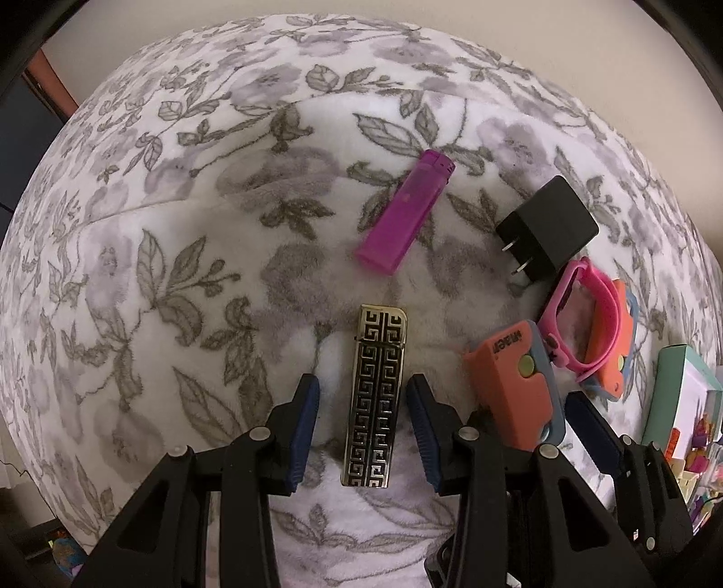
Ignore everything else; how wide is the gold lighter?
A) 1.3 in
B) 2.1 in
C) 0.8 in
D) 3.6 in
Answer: C) 0.8 in
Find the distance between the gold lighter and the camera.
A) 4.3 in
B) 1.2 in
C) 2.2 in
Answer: A) 4.3 in
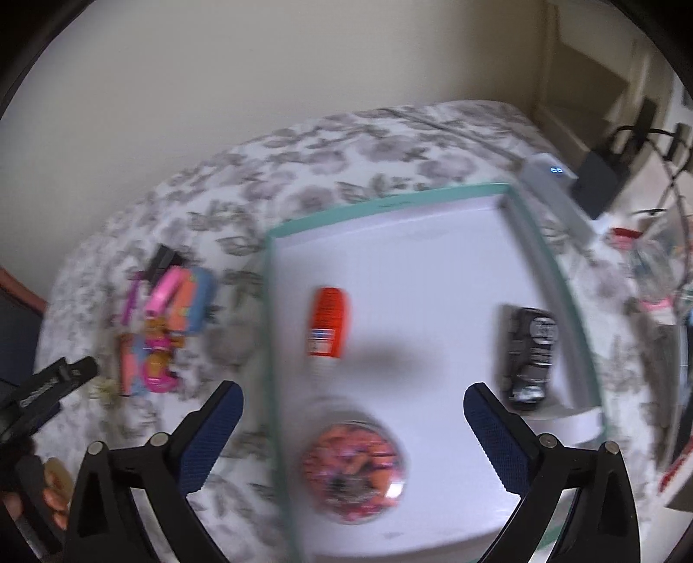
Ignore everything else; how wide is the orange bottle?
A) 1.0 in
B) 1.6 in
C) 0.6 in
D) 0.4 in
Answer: A) 1.0 in
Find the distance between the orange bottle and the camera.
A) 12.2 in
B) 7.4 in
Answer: B) 7.4 in
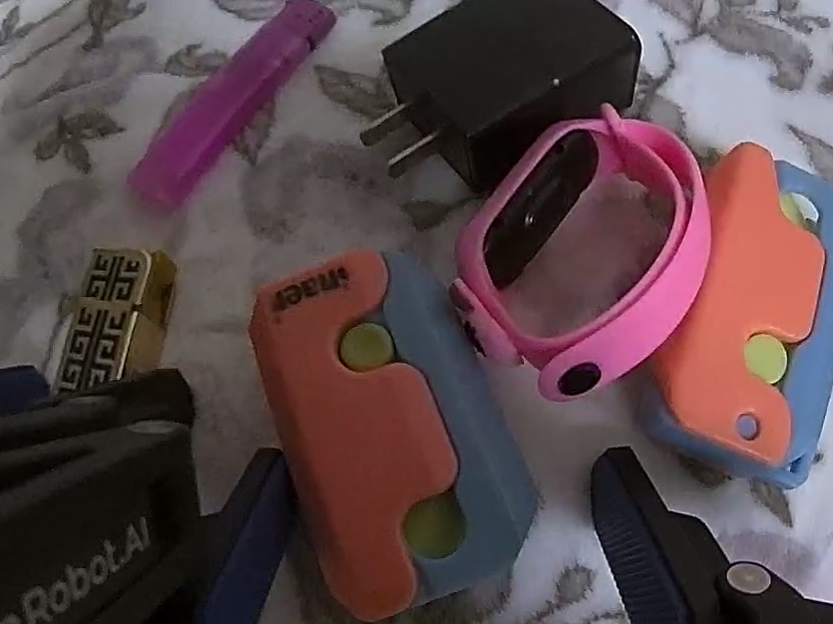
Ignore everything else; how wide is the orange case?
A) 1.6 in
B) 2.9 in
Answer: A) 1.6 in
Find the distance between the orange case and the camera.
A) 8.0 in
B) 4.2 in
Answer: B) 4.2 in
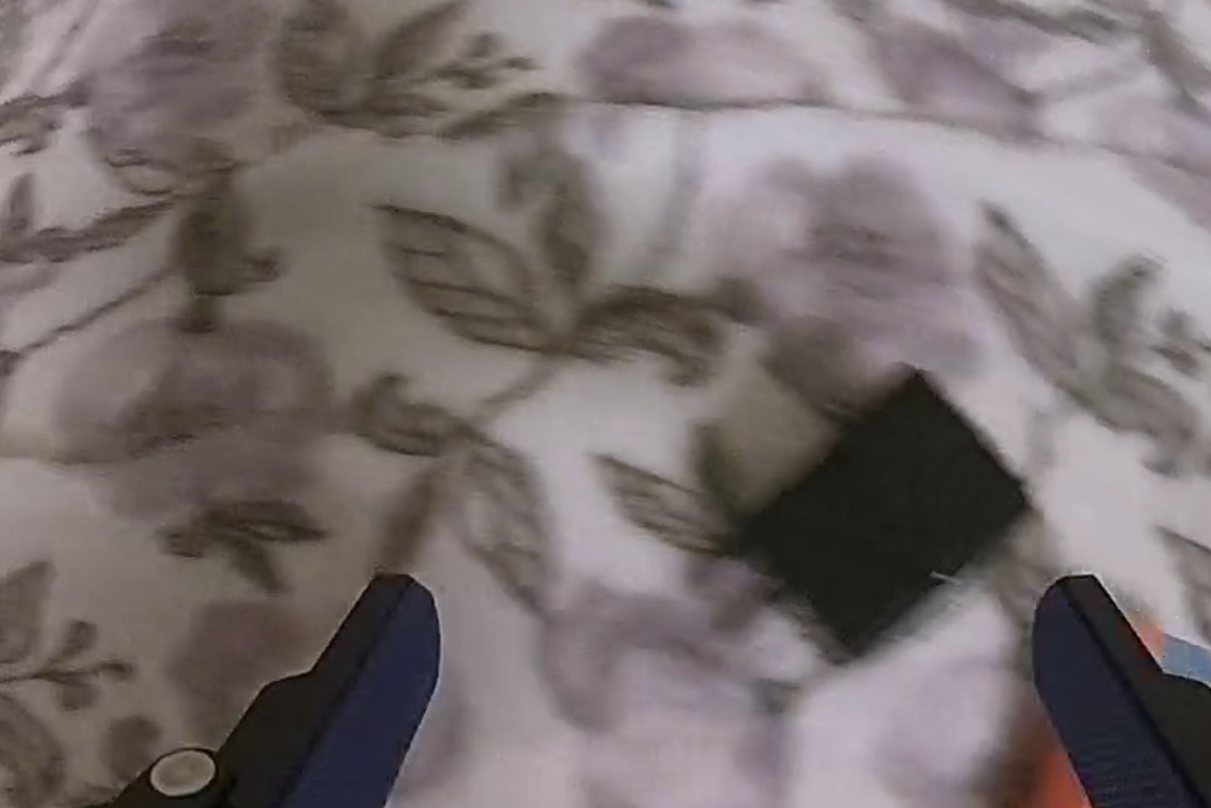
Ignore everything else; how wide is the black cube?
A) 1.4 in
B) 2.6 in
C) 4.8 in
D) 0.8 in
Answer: A) 1.4 in
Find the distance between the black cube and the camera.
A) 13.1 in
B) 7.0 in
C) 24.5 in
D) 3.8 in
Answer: B) 7.0 in
